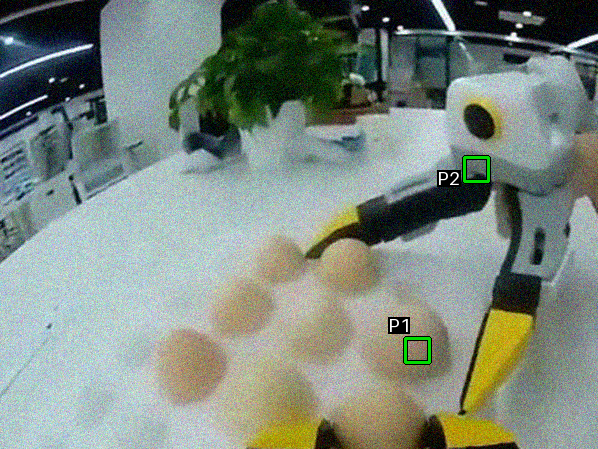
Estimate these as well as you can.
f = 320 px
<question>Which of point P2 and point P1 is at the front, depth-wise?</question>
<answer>point P1</answer>
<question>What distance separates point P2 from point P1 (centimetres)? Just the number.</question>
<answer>12.3</answer>
